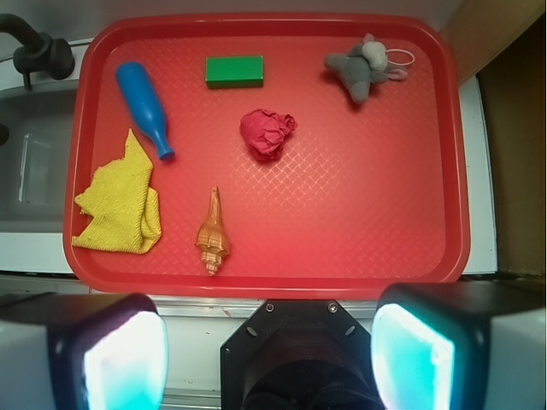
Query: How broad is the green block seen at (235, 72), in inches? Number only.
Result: 1.4
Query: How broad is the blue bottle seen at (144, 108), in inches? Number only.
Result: 1.3
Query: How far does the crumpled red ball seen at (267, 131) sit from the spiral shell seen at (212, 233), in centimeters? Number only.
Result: 11.3
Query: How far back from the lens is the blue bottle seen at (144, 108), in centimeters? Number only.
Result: 29.3
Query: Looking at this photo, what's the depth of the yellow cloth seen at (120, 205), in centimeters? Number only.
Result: 29.6
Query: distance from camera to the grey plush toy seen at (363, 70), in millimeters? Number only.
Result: 281
